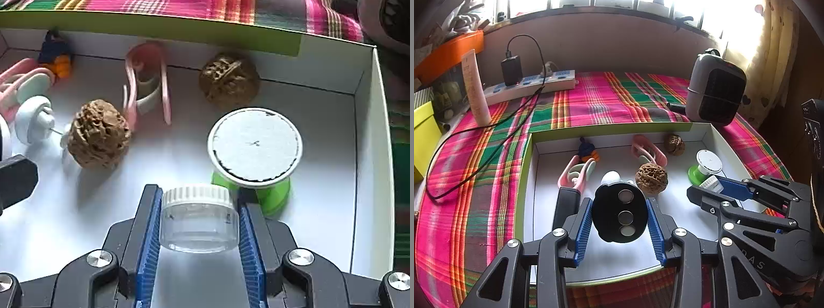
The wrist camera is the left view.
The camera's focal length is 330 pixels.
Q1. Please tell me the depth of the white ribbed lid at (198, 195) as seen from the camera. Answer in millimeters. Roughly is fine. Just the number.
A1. 104

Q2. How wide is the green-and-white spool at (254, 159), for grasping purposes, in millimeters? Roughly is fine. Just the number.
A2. 33

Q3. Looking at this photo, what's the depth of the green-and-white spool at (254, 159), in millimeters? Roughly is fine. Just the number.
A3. 112

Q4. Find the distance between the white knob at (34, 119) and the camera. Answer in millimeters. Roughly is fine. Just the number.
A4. 144

